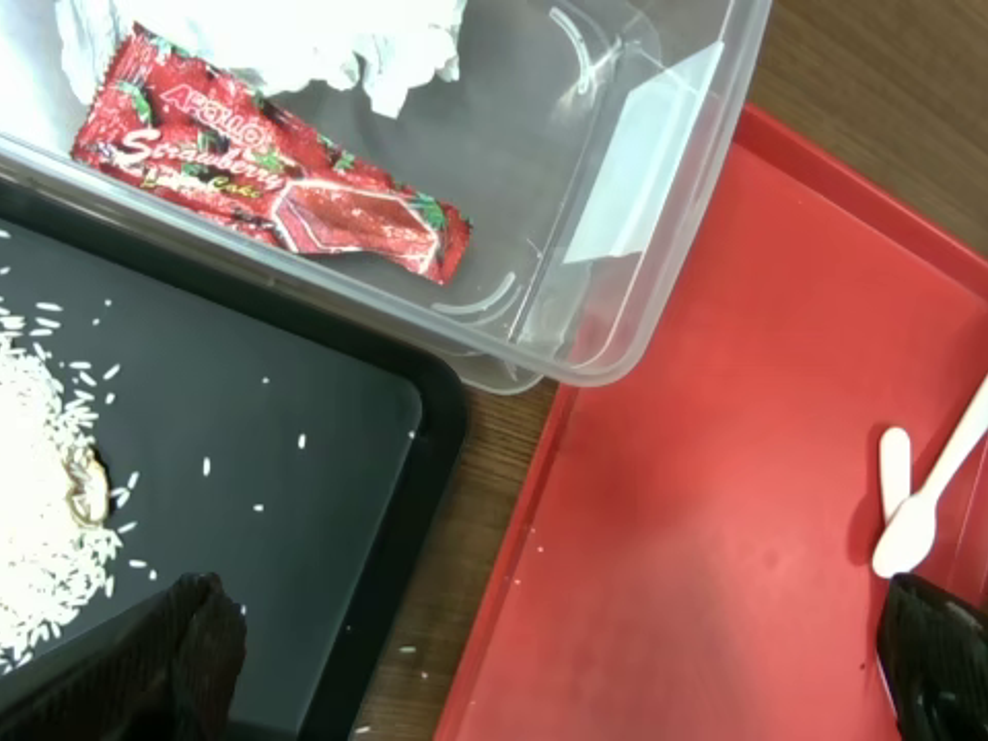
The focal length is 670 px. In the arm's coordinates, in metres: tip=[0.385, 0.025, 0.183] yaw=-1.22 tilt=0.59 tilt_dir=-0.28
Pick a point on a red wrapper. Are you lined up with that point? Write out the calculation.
Red wrapper: at (182, 134)
Going straight down, the gripper lands at: (387, 459)
Error right in the image ≈ -0.075 m
Error up in the image ≈ 0.119 m
Image right, in the arm's axes = (cos(yaw), sin(yaw)) = (cos(-1.22), sin(-1.22)) = (0.344, -0.939)
Image up, in the arm's axes = (-sin(yaw), cos(yaw)) = (0.939, 0.344)
Move = error right · image right + error up · image up = -0.075 · (0.344, -0.939) + 0.119 · (0.939, 0.344) = (0.086, 0.111) m
Goal = tip + move = (0.385, 0.025) + (0.086, 0.111) = (0.471, 0.136) m
Distance to move = √(0.086² + 0.111²) = 0.140 m
Lined up (within 0.02 m)? 0.140 ≥ 0.02, so no
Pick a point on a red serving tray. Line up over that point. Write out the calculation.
Red serving tray: at (680, 614)
Going straight down, the gripper lands at: (387, 459)
Error right in the image ≈ 0.142 m
Error up in the image ≈ -0.082 m
Image right, in the arm's axes = (cos(yaw), sin(yaw)) = (cos(-1.22), sin(-1.22)) = (0.344, -0.939)
Image up, in the arm's axes = (-sin(yaw), cos(yaw)) = (0.939, 0.344)
Move = error right · image right + error up · image up = 0.142 · (0.344, -0.939) + (-0.082) · (0.939, 0.344) = (-0.028, -0.162) m
Goal = tip + move = (0.385, 0.025) + (-0.028, -0.162) = (0.357, -0.137) m
Distance to move = √((-0.028)² + (-0.162)²) = 0.164 m
Lined up before moving (within 0.02 m)? 0.164 ≥ 0.02, so no
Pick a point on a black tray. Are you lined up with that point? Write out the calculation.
Black tray: at (204, 332)
Going straight down, the gripper lands at: (387, 459)
Error right in the image ≈ -0.067 m
Error up in the image ≈ 0.050 m
Image right, in the arm's axes = (cos(yaw), sin(yaw)) = (cos(-1.22), sin(-1.22)) = (0.344, -0.939)
Image up, in the arm's axes = (-sin(yaw), cos(yaw)) = (0.939, 0.344)
Move = error right · image right + error up · image up = -0.067 · (0.344, -0.939) + 0.050 · (0.939, 0.344) = (0.024, 0.080) m
Goal = tip + move = (0.385, 0.025) + (0.024, 0.080) = (0.409, 0.105) m
Distance to move = √(0.024² + 0.080²) = 0.084 m
Lined up (within 0.02 m)? 0.084 ≥ 0.02, so no
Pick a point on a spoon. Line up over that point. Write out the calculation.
Spoon: at (904, 544)
Going straight down, the gripper lands at: (387, 459)
Error right in the image ≈ 0.275 m
Error up in the image ≈ -0.056 m
Image right, in the arm's axes = (cos(yaw), sin(yaw)) = (cos(-1.22), sin(-1.22)) = (0.344, -0.939)
Image up, in the arm's axes = (-sin(yaw), cos(yaw)) = (0.939, 0.344)
Move = error right · image right + error up · image up = 0.275 · (0.344, -0.939) + (-0.056) · (0.939, 0.344) = (0.042, -0.277) m
Goal = tip + move = (0.385, 0.025) + (0.042, -0.277) = (0.427, -0.252) m
Distance to move = √(0.042² + (-0.277)²) = 0.280 m
Lined up before moving (within 0.02 m)? 0.280 ≥ 0.02, so no
